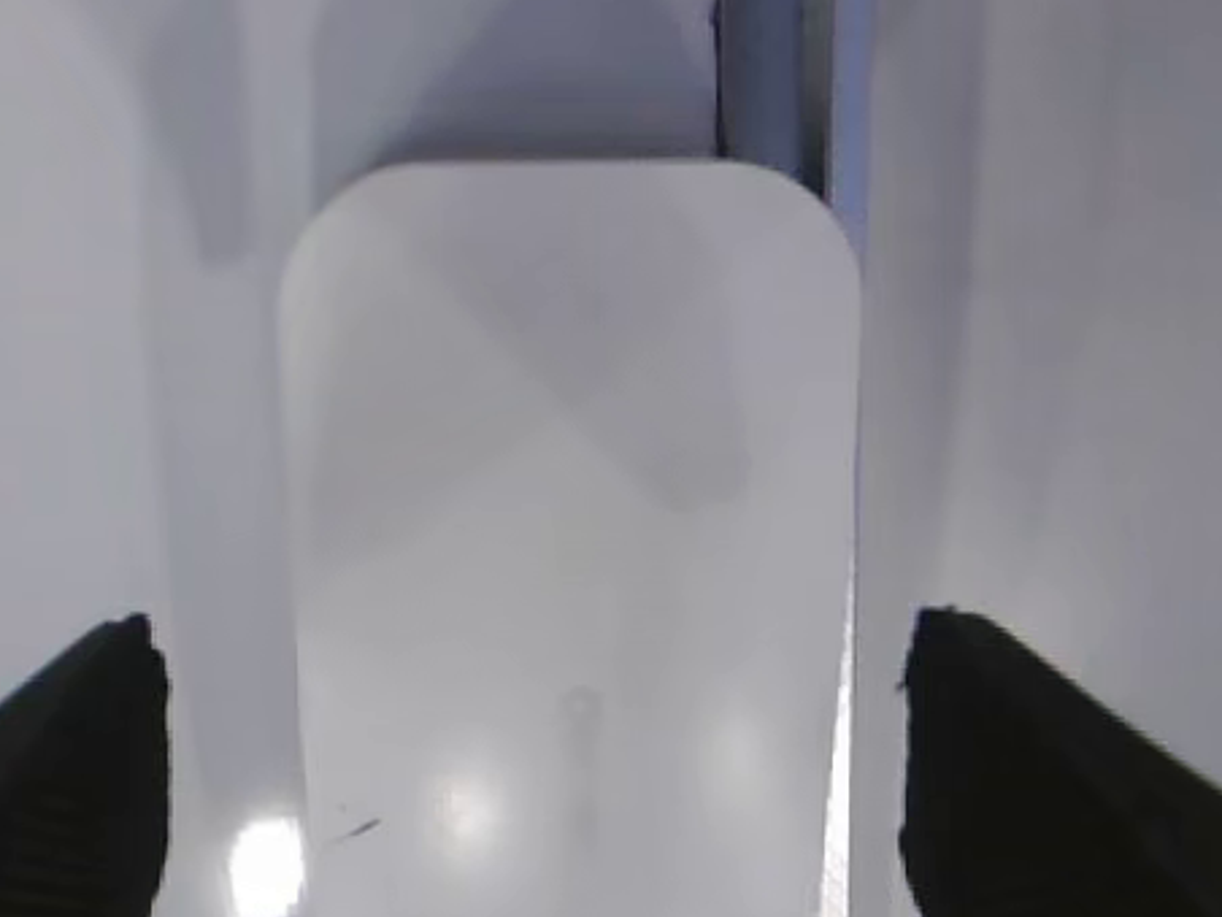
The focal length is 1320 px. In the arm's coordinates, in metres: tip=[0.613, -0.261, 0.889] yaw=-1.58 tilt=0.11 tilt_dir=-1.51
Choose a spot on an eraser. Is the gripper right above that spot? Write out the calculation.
Eraser: pixel (569, 631)
Spot straight below the gripper: (503, 556)
Error right in the picture: about 0.007 m
Error up in the picture: about -0.010 m
Picture right, in the arm's axes = (cos(yaw), sin(yaw)) = (cos(-1.58), sin(-1.58)) = (-0.009, -1.000)
Picture up, in the arm's axes = (-sin(yaw), cos(yaw)) = (1.000, -0.009)
Move = error right * picture right + error up * picture up = 0.007 * (-0.009, -1.000) + (-0.010) * (1.000, -0.009) = (-0.010, -0.007) m
New position = tip + move = (0.613, -0.261) + (-0.010, -0.007) = (0.603, -0.268) m
Distance to move = sqrt((-0.010)^2 + (-0.007)^2) = 0.012 m
Lined up (within 0.02 m)? 0.012 < 0.02, so yes
